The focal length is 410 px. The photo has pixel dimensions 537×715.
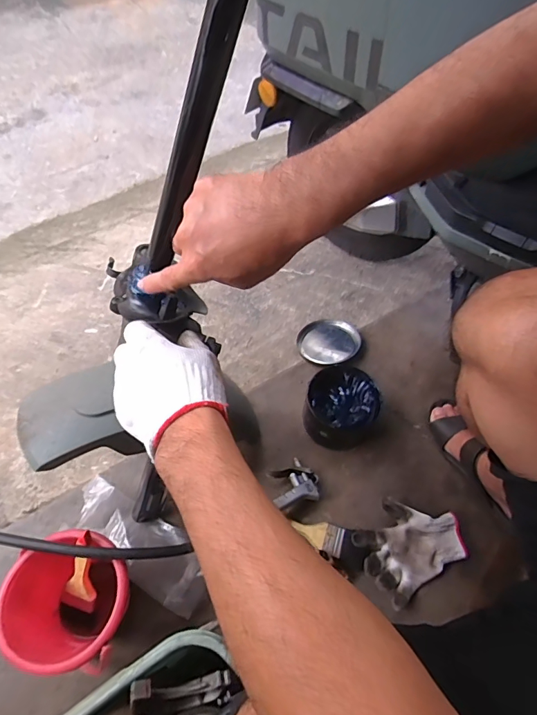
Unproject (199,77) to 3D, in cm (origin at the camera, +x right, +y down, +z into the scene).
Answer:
(-4.8, -19.6, 28.9)

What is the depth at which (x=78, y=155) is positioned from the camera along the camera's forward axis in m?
1.596

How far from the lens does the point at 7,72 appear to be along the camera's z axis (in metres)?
1.947

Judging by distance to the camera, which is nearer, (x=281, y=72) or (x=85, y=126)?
(x=281, y=72)

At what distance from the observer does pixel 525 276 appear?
12.99 inches

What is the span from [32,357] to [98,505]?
394 millimetres

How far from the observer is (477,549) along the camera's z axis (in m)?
0.663

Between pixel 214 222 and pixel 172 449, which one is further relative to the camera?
pixel 214 222

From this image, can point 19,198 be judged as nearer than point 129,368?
No

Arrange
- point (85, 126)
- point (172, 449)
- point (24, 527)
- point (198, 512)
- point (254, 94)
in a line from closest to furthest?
point (198, 512), point (172, 449), point (24, 527), point (254, 94), point (85, 126)

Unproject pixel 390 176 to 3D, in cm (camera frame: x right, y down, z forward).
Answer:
(8.4, -12.4, 28.3)

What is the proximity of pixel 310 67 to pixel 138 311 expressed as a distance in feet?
1.618

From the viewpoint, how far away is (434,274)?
1.010 meters

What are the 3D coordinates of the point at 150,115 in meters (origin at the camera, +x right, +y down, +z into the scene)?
(-0.492, -1.010, 1.725)

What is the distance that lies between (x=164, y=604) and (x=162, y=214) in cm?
54.6

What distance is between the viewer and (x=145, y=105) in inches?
70.62

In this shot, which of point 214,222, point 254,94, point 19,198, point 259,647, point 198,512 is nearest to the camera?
point 259,647

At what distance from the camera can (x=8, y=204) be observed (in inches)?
55.61

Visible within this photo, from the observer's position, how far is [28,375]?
33.04 inches

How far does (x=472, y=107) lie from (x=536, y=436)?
0.810 ft

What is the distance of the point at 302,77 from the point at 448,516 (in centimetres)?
75.1

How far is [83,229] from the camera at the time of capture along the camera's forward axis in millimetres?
1258

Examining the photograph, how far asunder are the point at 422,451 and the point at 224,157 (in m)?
1.328
